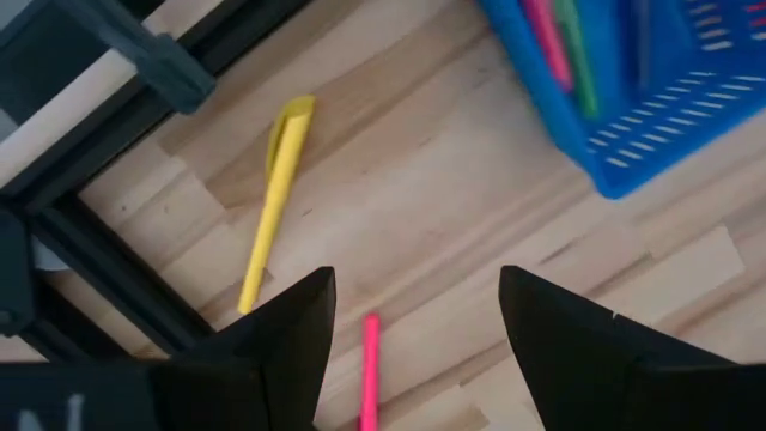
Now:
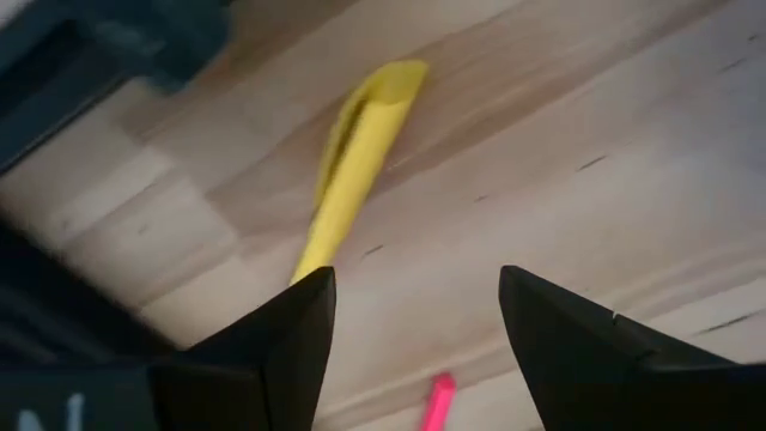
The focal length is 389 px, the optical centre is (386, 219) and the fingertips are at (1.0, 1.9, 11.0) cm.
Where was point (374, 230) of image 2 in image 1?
[304, 199]
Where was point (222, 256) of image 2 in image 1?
[215, 223]
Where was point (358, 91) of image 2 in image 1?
[282, 113]
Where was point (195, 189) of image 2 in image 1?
[198, 180]
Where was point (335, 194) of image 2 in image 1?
[275, 178]
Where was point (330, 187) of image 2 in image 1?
[273, 173]
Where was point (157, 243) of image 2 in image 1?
[176, 217]
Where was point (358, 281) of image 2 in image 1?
[299, 237]
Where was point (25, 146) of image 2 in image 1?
[102, 162]
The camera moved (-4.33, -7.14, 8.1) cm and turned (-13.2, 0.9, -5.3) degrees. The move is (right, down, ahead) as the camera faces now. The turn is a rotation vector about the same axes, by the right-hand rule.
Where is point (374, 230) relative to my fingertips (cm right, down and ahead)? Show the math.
Match in image 1: (304, 199)
Lens distortion: small
Without the rotation = (304, 199) rotated by (13.2, -0.9, 5.3) degrees = (301, 98)
Parallax in y = 98 − 230 = -132 px
Pixels from centre = 98 − 219 = -121 px
Depth = (focal length × move down − pixels from centre × move ahead) / parallax = (389 × (-7.14) − (-121) × 8.1) / (-132) = (-2777.46 − (-980.1)) / (-132) = -1797.36 / (-132) = 13.6 cm
Right of the camera = (x − centre x) × depth / focal length = (374 − 386) × 13.6 / 389 = -0.4 cm
Down from the camera = (y − centre y) × depth / focal length = (230 − 219) × 13.6 / 389 = 0.4 cm
Offset = (right, down, depth) − fingertips = (-0.4, 0.4, 13.6) − (1.0, 1.9, 11.0) = (-1.4, -1.5, 2.6) cm
Is that point where the fingertips would close? no
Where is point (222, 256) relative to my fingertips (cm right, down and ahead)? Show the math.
Match in image 1: (215, 223)
Lens distortion: small
Without the rotation = (215, 223) rotated by (13.2, -0.9, 5.3) degrees = (207, 115)
Parallax in y = 115 − 256 = -141 px
Pixels from centre = 115 − 219 = -104 px
Depth = (focal length × move down − pixels from centre × move ahead) / parallax = (389 × (-7.14) − (-104) × 8.1) / (-141) = (-2777.46 − (-842.4)) / (-141) = -1935.06 / (-141) = 13.7 cm
Right of the camera = (x − centre x) × depth / focal length = (222 − 386) × 13.7 / 389 = -5.8 cm
Down from the camera = (y − centre y) × depth / focal length = (256 − 219) × 13.7 / 389 = 1.3 cm
Offset = (right, down, depth) − fingertips = (-5.8, 1.3, 13.7) − (1.0, 1.9, 11.0) = (-6.8, -0.6, 2.7) cm
Is that point where the fingertips would close? no
